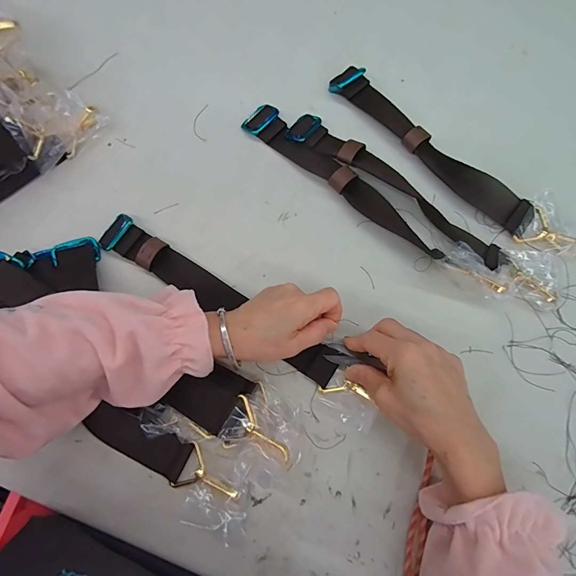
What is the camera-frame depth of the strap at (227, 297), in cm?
35.6
